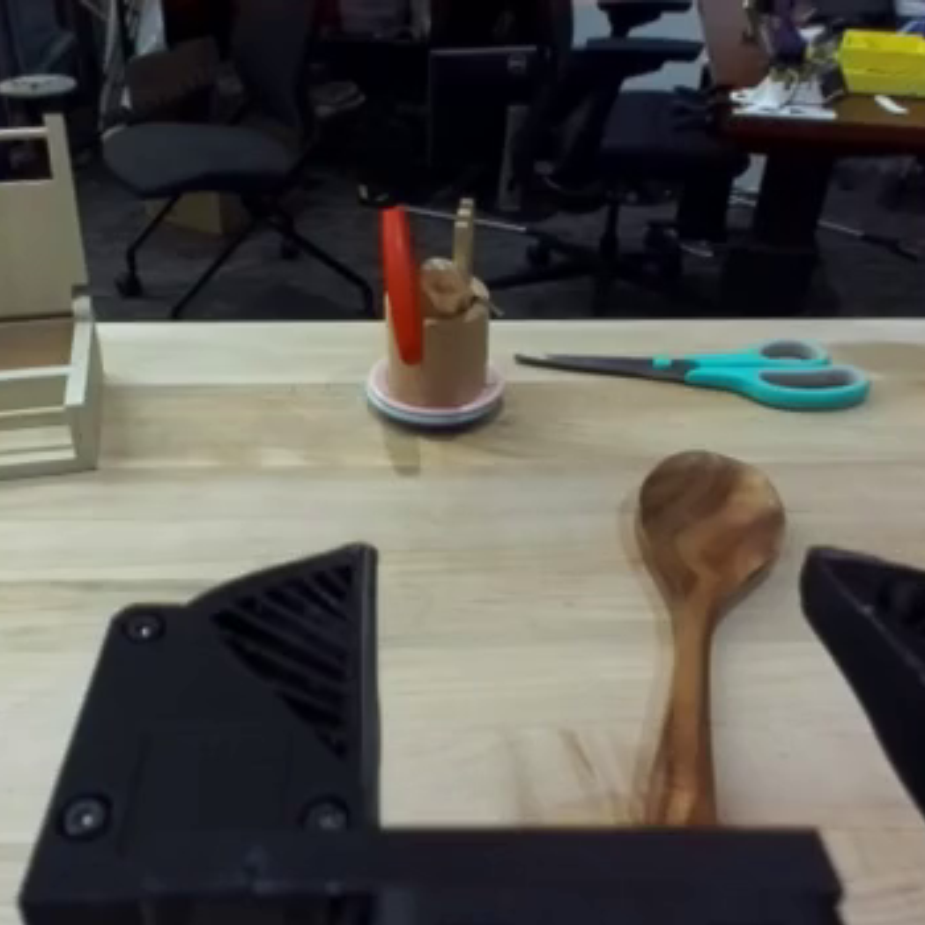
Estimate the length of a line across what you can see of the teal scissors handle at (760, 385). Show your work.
Actual span ≈ 10.4 cm
Endpoints: (685, 382), (867, 390)
Span in the image = √((867 - 685)² + (390 - 382)²) = 182 px
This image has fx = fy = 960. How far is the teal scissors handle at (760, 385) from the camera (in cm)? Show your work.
Depth = focal length · actual span / span in the image = 960 · 10.4 / 182 = 54.9 cm
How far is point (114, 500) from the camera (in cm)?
49.5
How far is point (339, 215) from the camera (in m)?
3.251
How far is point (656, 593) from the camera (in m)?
0.438
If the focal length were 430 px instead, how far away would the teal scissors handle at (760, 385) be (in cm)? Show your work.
Depth = focal length · actual span / span in the image = 430 · 10.4 / 182 = 24.6 cm
